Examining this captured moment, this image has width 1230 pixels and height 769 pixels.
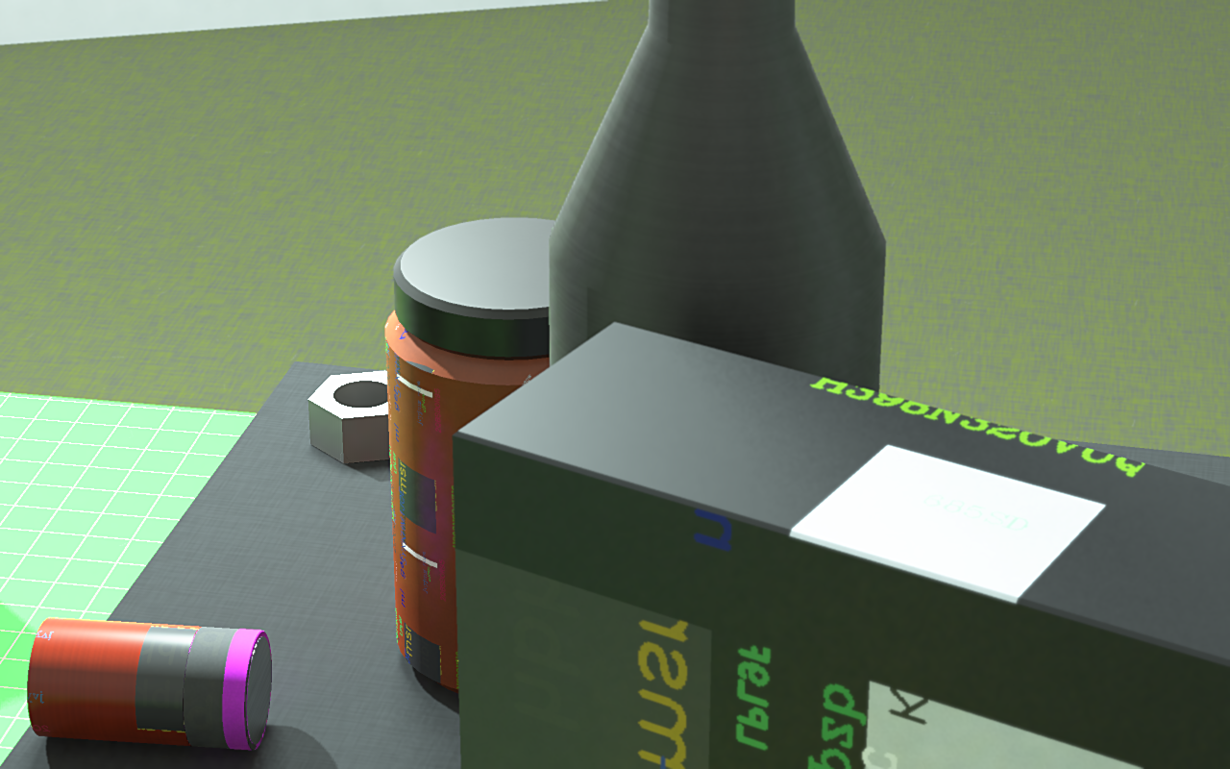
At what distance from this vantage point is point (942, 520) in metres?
0.511

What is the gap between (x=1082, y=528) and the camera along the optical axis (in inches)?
20.04

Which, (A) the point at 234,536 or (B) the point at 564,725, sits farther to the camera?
(A) the point at 234,536

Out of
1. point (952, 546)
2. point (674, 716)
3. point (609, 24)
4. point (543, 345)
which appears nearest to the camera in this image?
point (952, 546)

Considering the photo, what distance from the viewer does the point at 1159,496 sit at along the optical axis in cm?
52.0

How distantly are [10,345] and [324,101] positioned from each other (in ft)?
2.595

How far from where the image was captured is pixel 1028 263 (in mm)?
3319

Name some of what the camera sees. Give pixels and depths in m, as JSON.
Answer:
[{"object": "nut", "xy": [351, 417], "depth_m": 0.933}]

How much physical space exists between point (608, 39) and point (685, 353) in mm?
3458

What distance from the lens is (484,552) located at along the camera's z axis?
549 millimetres

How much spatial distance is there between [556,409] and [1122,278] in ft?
9.189

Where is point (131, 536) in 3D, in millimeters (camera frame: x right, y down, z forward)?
(-152, 48, 898)

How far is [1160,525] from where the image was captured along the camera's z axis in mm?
510

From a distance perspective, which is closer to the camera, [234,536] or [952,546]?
[952,546]

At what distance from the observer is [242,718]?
773 mm

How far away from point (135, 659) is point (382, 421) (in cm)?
18.0

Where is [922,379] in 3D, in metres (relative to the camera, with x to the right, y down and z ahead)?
(0.329, -0.006, 3.050)

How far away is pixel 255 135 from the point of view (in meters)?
3.673
